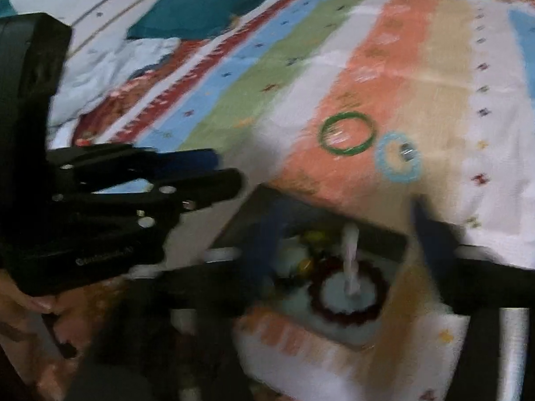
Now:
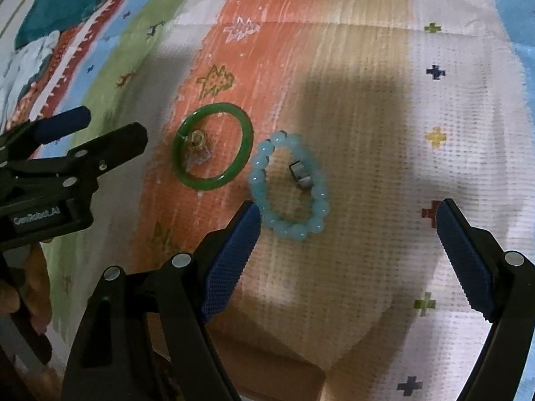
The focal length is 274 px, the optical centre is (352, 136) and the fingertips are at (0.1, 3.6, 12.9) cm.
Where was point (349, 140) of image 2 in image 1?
[434, 140]
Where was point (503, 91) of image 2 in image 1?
[523, 124]
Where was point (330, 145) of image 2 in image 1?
[423, 142]
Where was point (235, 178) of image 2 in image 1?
[364, 151]
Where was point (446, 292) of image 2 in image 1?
[485, 218]
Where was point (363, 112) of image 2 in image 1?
[442, 128]
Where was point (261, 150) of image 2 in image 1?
[382, 140]
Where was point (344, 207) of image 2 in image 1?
[429, 171]
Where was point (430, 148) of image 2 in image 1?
[479, 149]
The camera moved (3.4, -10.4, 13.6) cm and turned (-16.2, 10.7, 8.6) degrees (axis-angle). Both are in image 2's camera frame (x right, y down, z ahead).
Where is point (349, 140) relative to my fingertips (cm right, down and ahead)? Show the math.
Match in image 1: (434, 140)
Lens distortion: small
With the camera's turn undone = (434, 140) rotated by (16.2, -10.7, -8.6) degrees = (377, 53)
Shift in y = 53 - 140 = -87 px
Pixels from centre = 53 - 136 = -83 px
Depth = (focal length × move down - pixels from centre × move ahead) / shift = (274 × (-10.4) - (-83) × 13.6) / (-87) = (-2849.6 - (-1128.8)) / (-87) = -1720.8 / (-87) = 19.8 cm
Right of the camera = (x - centre x) × depth / focal length = (349 - 352) × 19.8 / 274 = -0.2 cm
Down from the camera = (y - centre y) × depth / focal length = (140 - 136) × 19.8 / 274 = 0.3 cm
From the fingertips = (right, down, depth) - fingertips = (-0.2, 0.3, 19.8) - (0.1, 3.6, 12.9) = (-0.3, -3.3, 6.9) cm
Between the fingers? no
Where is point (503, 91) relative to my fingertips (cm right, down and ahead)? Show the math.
Match in image 1: (523, 124)
Lens distortion: significant, but it mostly cancels in the depth
With the camera's turn undone = (523, 124) rotated by (16.2, -10.7, -8.6) degrees = (458, 27)
Shift in y = 27 - 91 = -64 px
Pixels from centre = 27 - 136 = -109 px
Depth = (focal length × move down - pixels from centre × move ahead) / shift = (274 × (-10.4) - (-109) × 13.6) / (-64) = (-2849.6 - (-1482.4)) / (-64) = -1367.2 / (-64) = 21.4 cm
Right of the camera ≈ 13.4 cm
Down from the camera ≈ -4.0 cm
From the fingertips = (right, down, depth) - fingertips = (13.4, -4.0, 21.4) - (0.1, 3.6, 12.9) = (13.3, -7.6, 8.5) cm
Between the fingers? no
